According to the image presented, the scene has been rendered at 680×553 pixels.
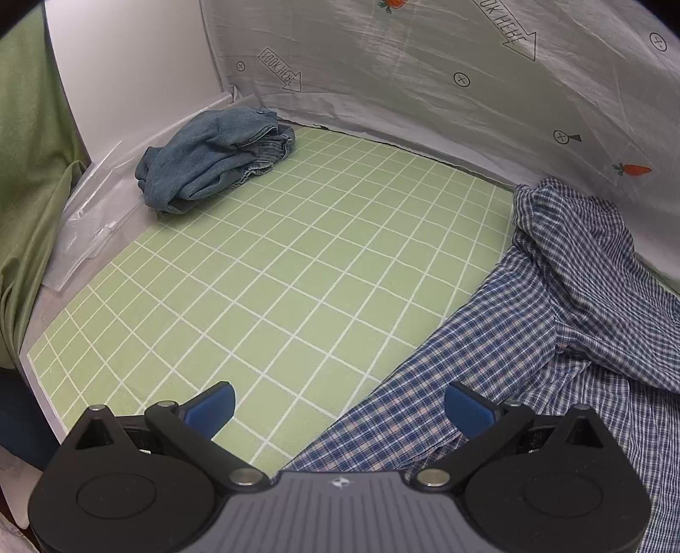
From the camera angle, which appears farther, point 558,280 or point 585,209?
point 585,209

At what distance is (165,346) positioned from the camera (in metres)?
0.28

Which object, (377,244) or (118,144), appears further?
(118,144)

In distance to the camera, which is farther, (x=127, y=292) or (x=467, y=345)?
(x=127, y=292)

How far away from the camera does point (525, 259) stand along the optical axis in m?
0.32

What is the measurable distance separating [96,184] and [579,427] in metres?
0.70

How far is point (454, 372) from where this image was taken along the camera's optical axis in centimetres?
24.3

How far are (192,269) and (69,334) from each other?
0.18 m

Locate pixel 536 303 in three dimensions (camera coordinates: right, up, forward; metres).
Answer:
(0.205, 0.005, 0.284)

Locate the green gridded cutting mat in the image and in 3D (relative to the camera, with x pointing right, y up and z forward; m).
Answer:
(272, 272), at (-0.072, 0.039, 0.338)

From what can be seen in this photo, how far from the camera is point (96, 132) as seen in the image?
1.378 ft

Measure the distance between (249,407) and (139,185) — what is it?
426 millimetres

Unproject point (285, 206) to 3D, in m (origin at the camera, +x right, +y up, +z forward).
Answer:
(-0.072, 0.137, 0.410)

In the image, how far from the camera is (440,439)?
21.6 cm

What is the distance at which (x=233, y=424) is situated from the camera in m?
0.24

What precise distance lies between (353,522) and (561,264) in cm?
34.1

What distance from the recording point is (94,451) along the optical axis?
0.06 metres

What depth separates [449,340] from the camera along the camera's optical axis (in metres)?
0.26

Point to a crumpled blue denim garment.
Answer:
(213, 157)
